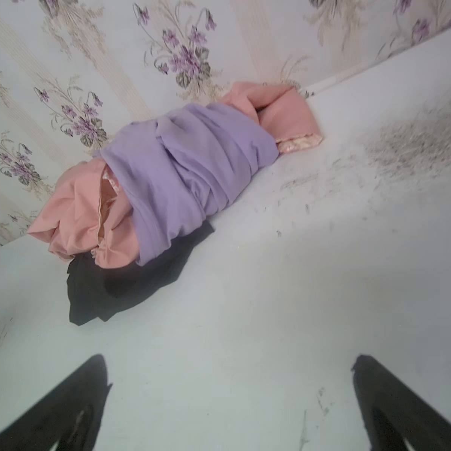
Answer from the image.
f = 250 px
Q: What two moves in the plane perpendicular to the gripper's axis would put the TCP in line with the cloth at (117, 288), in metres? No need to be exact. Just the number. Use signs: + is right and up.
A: -0.13, -0.11
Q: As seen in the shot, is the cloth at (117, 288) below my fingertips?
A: no
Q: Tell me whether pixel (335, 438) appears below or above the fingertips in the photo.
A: below
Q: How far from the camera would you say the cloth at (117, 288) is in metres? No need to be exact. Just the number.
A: 0.29
